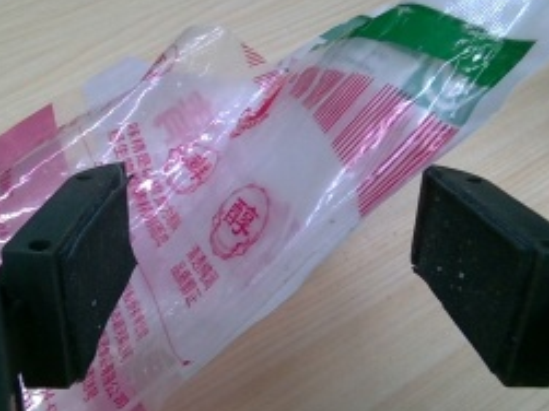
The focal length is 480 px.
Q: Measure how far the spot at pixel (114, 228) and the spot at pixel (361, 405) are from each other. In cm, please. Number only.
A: 10.7
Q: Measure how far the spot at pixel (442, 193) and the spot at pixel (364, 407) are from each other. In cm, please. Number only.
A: 9.7
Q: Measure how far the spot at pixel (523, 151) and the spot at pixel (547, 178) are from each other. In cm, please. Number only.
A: 1.7
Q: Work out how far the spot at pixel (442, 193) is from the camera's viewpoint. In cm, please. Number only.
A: 8.5
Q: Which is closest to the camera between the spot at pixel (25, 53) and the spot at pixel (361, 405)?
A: spot at pixel (361, 405)
